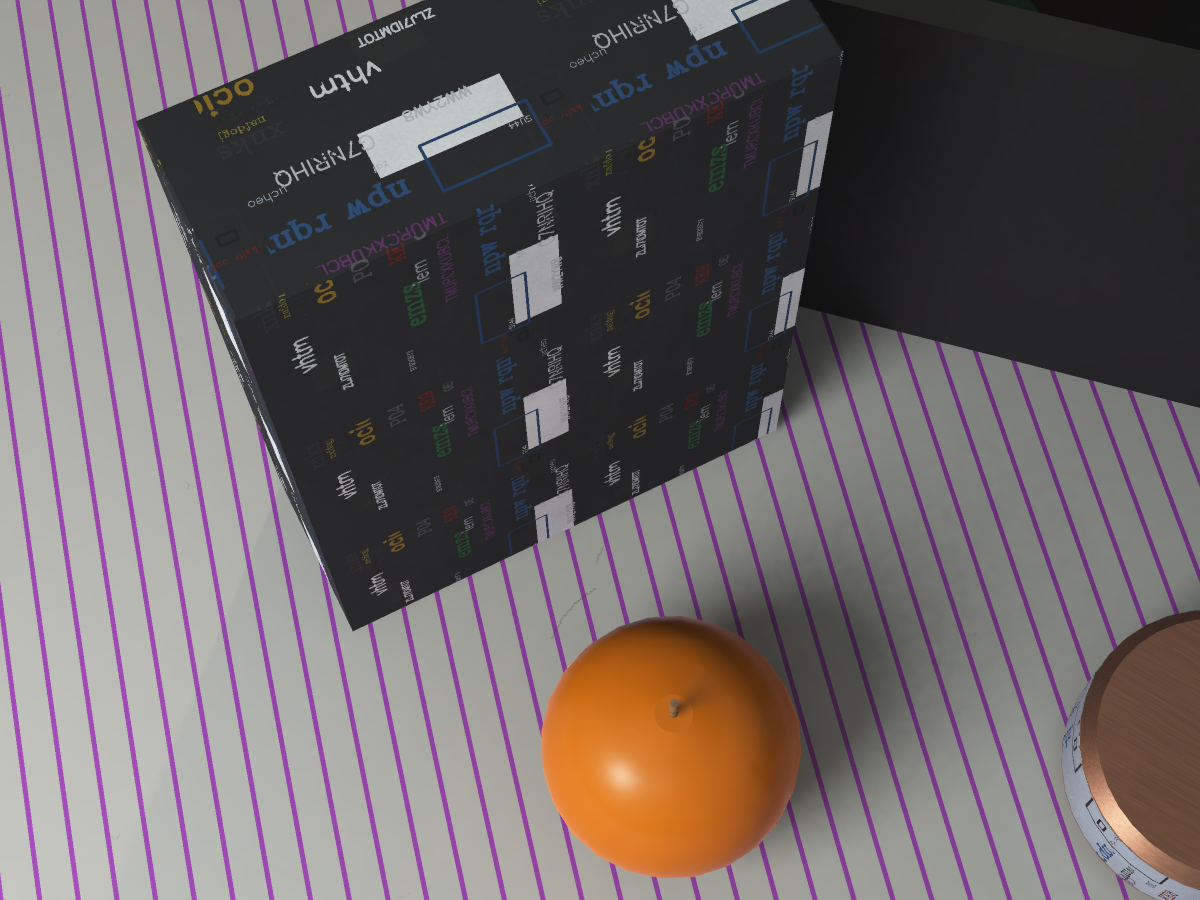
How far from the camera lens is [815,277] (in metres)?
0.664

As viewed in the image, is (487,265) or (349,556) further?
(349,556)

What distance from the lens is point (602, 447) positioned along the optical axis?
1.991 feet

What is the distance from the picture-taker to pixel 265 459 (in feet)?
2.179

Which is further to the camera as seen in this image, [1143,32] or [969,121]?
[1143,32]

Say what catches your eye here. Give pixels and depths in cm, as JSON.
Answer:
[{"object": "box", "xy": [504, 262], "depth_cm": 47.7}]

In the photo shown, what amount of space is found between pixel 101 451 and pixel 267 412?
19.1 cm

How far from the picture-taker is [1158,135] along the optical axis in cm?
54.1

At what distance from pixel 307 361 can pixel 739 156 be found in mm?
113

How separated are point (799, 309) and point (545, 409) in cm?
15.1

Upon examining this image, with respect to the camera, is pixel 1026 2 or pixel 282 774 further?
pixel 1026 2

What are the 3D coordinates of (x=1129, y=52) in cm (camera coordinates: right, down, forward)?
(13.5, -10.2, 52.2)

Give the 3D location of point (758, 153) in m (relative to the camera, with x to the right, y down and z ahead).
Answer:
(0.038, -0.071, 0.491)

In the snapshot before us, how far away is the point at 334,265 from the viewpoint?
1.463 feet

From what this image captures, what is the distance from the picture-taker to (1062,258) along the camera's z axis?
0.610m

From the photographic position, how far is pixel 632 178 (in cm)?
47.2

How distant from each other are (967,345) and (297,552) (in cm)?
22.9

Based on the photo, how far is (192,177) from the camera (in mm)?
455
